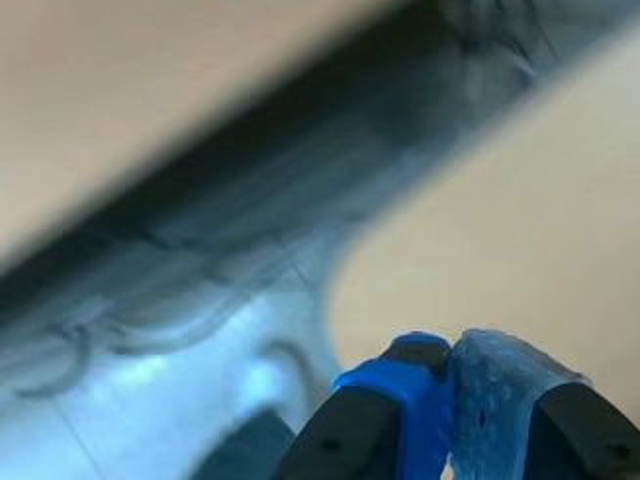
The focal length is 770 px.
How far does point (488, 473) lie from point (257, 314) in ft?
3.029

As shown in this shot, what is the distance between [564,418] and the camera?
9.4cm

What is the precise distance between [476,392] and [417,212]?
0.774 feet

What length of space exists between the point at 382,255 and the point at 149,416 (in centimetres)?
83.0

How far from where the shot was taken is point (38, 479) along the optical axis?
115.7 centimetres

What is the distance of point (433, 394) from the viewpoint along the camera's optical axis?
0.116m

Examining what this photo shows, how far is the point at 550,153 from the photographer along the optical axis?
338 millimetres

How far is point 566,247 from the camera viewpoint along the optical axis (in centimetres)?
34.1

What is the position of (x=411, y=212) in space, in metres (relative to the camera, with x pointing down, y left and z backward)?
(-0.012, -0.042, -0.351)

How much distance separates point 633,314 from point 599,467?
0.904ft

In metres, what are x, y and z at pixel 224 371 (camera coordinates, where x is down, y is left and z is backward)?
(0.182, 0.132, -1.066)

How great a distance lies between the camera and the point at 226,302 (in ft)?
3.441

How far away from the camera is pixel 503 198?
0.344 m

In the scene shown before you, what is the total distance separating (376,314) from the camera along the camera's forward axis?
1.181ft

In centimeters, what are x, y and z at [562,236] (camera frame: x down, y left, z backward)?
(-0.2, -10.9, -34.1)

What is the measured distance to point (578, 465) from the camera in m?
0.087
